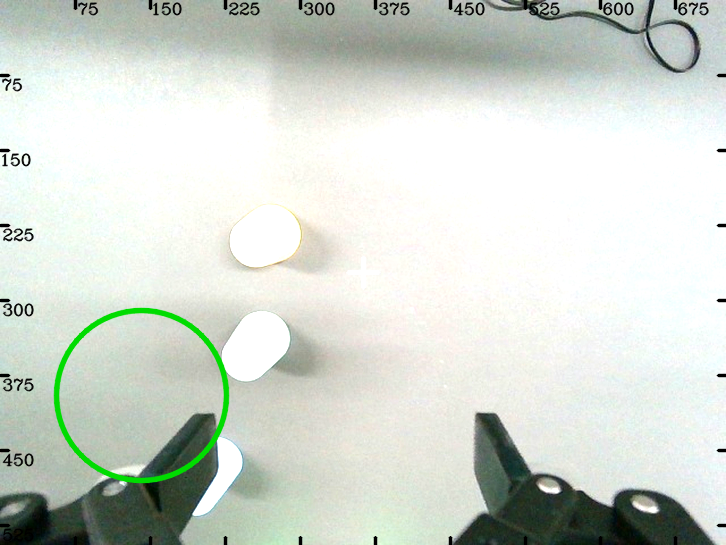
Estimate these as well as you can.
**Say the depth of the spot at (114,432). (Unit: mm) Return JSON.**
{"value_mm": 651}

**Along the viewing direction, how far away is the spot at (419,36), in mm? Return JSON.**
{"value_mm": 535}

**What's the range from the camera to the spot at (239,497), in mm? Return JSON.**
{"value_mm": 664}

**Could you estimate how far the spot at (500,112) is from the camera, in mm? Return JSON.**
{"value_mm": 548}

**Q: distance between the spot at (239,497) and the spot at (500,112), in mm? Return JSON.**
{"value_mm": 662}

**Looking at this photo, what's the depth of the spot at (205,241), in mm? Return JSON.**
{"value_mm": 592}

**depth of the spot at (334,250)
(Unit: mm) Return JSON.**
{"value_mm": 588}

